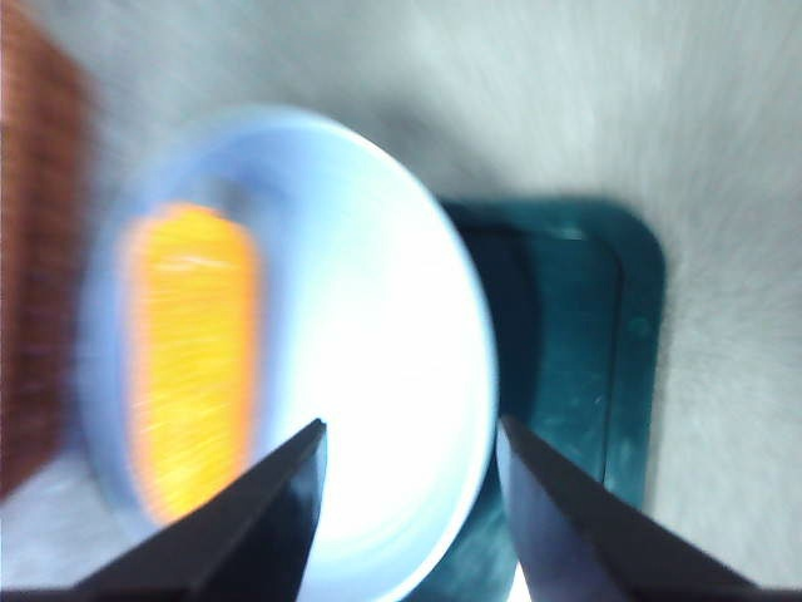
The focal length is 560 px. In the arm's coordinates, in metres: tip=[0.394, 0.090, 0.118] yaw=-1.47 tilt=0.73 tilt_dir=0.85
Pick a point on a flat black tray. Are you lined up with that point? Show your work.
Flat black tray: at (589, 340)
Where the gripper would land, going straight down: (540, 416)
Gap right in the picture ~ 0.018 m
Gap up in the picture ~ 0.025 m
Picture right, in the arm's axes = (cos(yaw), sin(yaw)) = (cos(-1.47), sin(-1.47)) = (0.101, -0.995)
Picture up, in the arm's axes = (-sin(yaw), cos(yaw)) = (0.995, 0.101)
Move = gap right * picture right + gap up * picture up = 0.018 * (0.101, -0.995) + 0.025 * (0.995, 0.101) = (0.027, -0.015) m
Goal = tip + move = (0.394, 0.090) + (0.027, -0.015) = (0.421, 0.075) m
Length of the move = sqrt(0.027**2 + (-0.015)**2) = 0.031 m
Lined up (within 0.02 m)? 0.031 >= 0.02, so no
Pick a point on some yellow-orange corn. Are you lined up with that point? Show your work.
Yellow-orange corn: at (189, 353)
Where the gripper would land, going straight down: (540, 416)
Gap right in the picture ~ -0.120 m
Gap up in the picture ~ 0.021 m
Picture right, in the arm's axes = (cos(yaw), sin(yaw)) = (cos(-1.47), sin(-1.47)) = (0.101, -0.995)
Picture up, in the arm's axes = (-sin(yaw), cos(yaw)) = (0.995, 0.101)
Move = gap right * picture right + gap up * picture up = -0.120 * (0.101, -0.995) + 0.021 * (0.995, 0.101) = (0.009, 0.122) m
Goal = tip + move = (0.394, 0.090) + (0.009, 0.122) = (0.403, 0.212) m
Length of the move = sqrt(0.009**2 + 0.122**2) = 0.122 m
Lined up (within 0.02 m)? 0.122 >= 0.02, so no
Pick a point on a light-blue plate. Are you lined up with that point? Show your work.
Light-blue plate: at (377, 378)
Where the gripper would land, going straight down: (540, 416)
Gap right in the picture ~ -0.063 m
Gap up in the picture ~ 0.012 m
Picture right, in the arm's axes = (cos(yaw), sin(yaw)) = (cos(-1.47), sin(-1.47)) = (0.101, -0.995)
Picture up, in the arm's axes = (-sin(yaw), cos(yaw)) = (0.995, 0.101)
Move = gap right * picture right + gap up * picture up = -0.063 * (0.101, -0.995) + 0.012 * (0.995, 0.101) = (0.006, 0.064) m
Goal = tip + move = (0.394, 0.090) + (0.006, 0.064) = (0.400, 0.154) m
Length of the move = sqrt(0.006**2 + 0.064**2) = 0.064 m
Lined up (within 0.02 m)? 0.064 >= 0.02, so no
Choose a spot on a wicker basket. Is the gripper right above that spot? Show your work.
Wicker basket: at (38, 251)
Where the gripper would land, going straight down: (540, 416)
Gap right in the picture ~ -0.252 m
Gap up in the picture ~ 0.076 m
Picture right, in the arm's axes = (cos(yaw), sin(yaw)) = (cos(-1.47), sin(-1.47)) = (0.101, -0.995)
Picture up, in the arm's axes = (-sin(yaw), cos(yaw)) = (0.995, 0.101)
Move = gap right * picture right + gap up * picture up = -0.252 * (0.101, -0.995) + 0.076 * (0.995, 0.101) = (0.050, 0.258) m
Goal = tip + move = (0.394, 0.090) + (0.050, 0.258) = (0.444, 0.348) m
Length of the move = sqrt(0.050**2 + 0.258**2) = 0.263 m
Lined up (within 0.02 m)? 0.263 >= 0.02, so no
